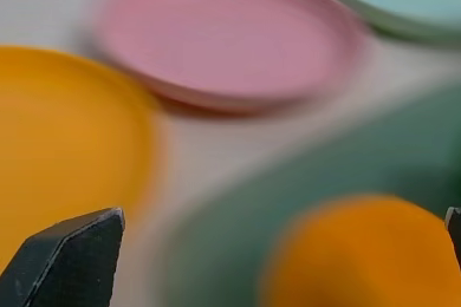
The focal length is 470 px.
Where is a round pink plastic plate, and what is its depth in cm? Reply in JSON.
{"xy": [221, 39], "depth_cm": 34.5}
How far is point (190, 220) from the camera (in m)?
0.22
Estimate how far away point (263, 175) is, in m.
0.24
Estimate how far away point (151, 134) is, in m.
0.25
